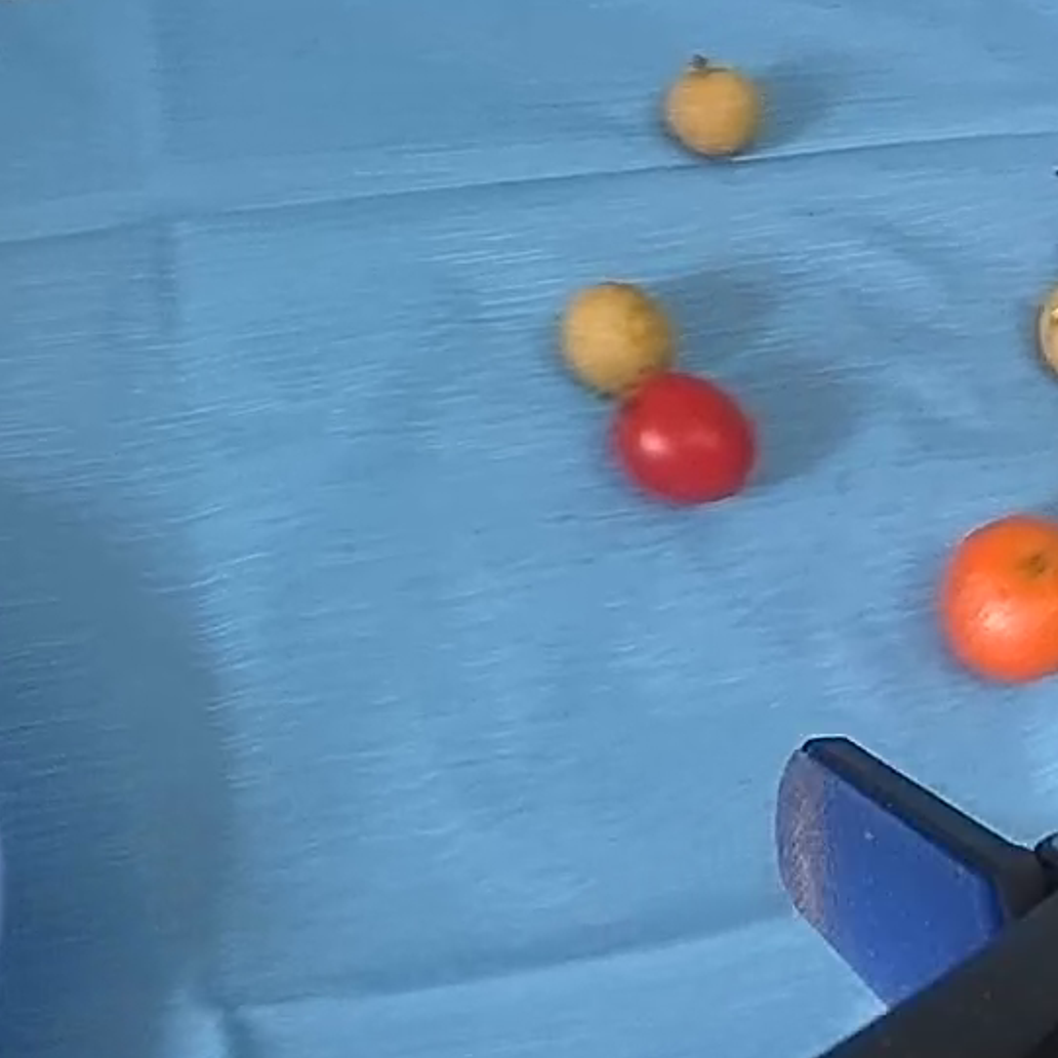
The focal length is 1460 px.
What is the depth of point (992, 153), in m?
0.401
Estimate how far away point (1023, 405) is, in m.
0.351
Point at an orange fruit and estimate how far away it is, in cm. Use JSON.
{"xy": [1021, 588], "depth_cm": 29.3}
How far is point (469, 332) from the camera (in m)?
0.372
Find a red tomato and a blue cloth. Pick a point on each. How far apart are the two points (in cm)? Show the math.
Red tomato: at (686, 438), depth ≈ 32.9 cm
Blue cloth: at (122, 305), depth ≈ 38.2 cm
Offset across the image ≈ 14.1 cm
Depth offset = 38.2 - 32.9 = 5.3 cm
Total distance = √(offset across the image² + depth offset²) = √(14.1² + 5.3²) = 15.1 cm
